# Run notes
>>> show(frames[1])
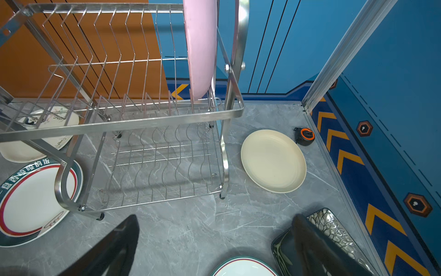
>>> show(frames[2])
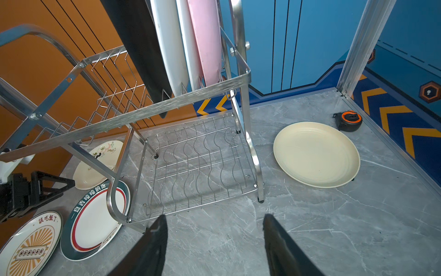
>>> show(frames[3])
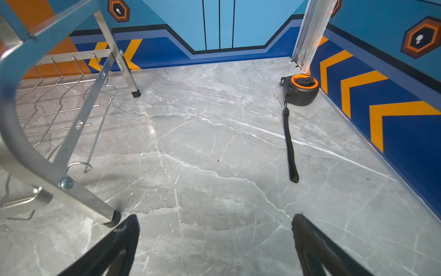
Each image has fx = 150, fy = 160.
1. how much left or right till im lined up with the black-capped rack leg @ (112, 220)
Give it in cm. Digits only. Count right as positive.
-11
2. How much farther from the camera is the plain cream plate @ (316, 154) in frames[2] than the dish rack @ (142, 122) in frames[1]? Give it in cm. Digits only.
28
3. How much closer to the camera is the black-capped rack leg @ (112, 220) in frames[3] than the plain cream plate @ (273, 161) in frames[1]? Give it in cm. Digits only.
32
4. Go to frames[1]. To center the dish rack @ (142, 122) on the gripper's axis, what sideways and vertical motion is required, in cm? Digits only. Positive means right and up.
(-7, +3)
